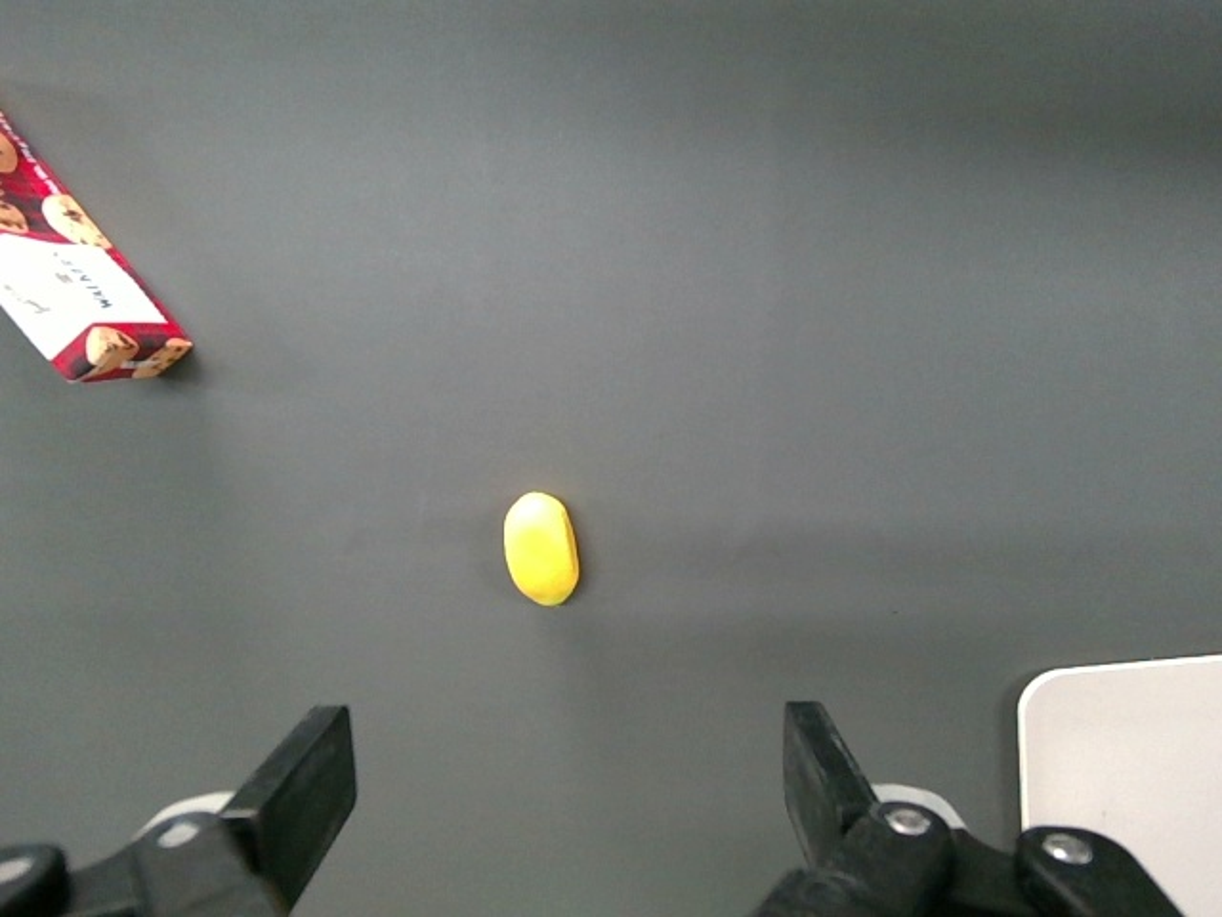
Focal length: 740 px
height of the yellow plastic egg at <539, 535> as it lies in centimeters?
4.0 centimeters
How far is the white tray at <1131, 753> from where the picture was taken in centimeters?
57.7 centimeters
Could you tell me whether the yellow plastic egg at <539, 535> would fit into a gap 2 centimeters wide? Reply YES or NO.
NO
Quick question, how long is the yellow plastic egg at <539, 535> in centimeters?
8.4 centimeters
